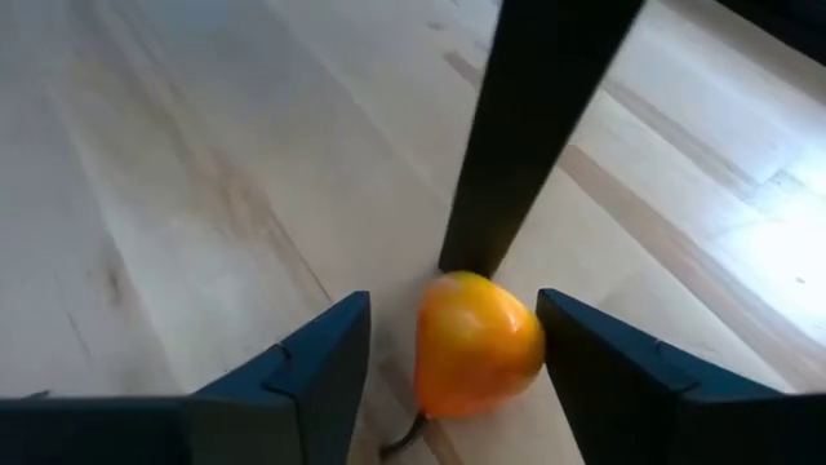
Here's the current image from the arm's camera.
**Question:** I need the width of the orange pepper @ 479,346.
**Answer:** It's about 29 millimetres across.

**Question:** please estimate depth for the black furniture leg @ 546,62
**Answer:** I'd say 54 millimetres.

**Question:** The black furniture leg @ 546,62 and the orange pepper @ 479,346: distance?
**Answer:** It's about 58 millimetres.

